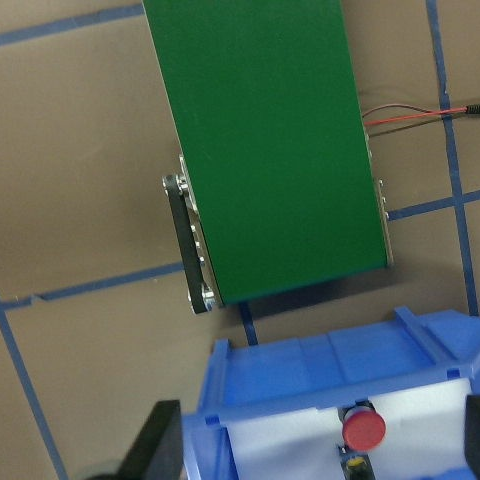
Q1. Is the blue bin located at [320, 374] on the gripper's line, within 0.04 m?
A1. no

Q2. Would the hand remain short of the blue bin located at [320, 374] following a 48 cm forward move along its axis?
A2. no

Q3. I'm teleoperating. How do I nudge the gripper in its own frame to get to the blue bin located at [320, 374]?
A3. right: 0.017 m, down: 0.084 m and forward: 0.232 m

